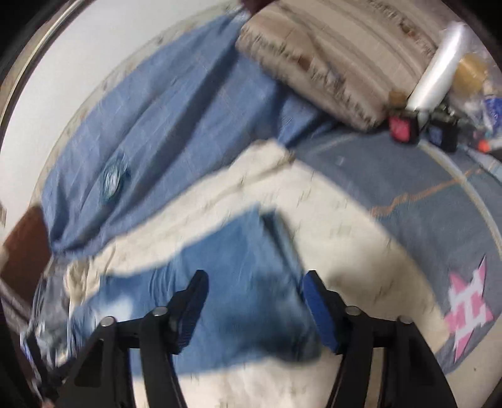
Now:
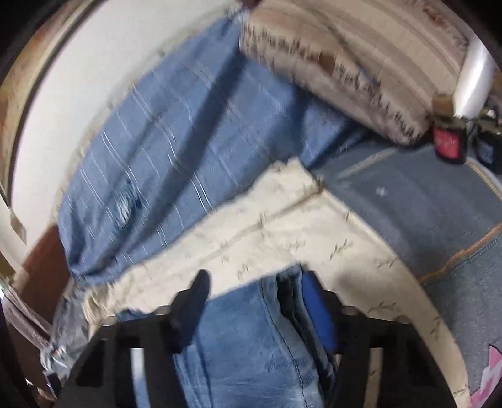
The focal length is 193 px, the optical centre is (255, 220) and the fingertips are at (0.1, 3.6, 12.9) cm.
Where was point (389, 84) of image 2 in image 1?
[353, 81]
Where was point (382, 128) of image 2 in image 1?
[344, 117]
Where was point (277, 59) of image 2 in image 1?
[266, 58]
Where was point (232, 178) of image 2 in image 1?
[218, 152]
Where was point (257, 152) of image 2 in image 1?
[241, 131]
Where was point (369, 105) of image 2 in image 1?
[334, 97]
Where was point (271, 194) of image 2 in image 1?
[250, 164]
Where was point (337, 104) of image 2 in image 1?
[309, 97]
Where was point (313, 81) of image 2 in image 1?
[291, 76]
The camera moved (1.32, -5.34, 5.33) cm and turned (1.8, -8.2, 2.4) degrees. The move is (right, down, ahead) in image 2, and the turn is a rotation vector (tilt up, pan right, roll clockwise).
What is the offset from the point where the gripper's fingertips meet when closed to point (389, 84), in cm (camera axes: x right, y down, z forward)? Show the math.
Match in image 1: (353, 81)
Lens distortion: too large to triangulate
Depth ≈ 14.0 cm
Right of the camera ≈ 15.8 cm
Down from the camera ≈ -16.0 cm
Offset = (right, down, depth) - fingertips = (15.8, -16.0, 14.0) - (0.1, 3.6, 12.9) = (15.7, -19.6, 1.1) cm
Between the fingers? no
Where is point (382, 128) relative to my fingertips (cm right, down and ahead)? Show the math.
Match in image 1: (344, 117)
Lens distortion: too large to triangulate
Depth ≈ 19.4 cm
Right of the camera ≈ 17.1 cm
Down from the camera ≈ -12.3 cm
Offset = (right, down, depth) - fingertips = (17.1, -12.3, 19.4) - (0.1, 3.6, 12.9) = (17.0, -15.9, 6.5) cm
Between the fingers? no
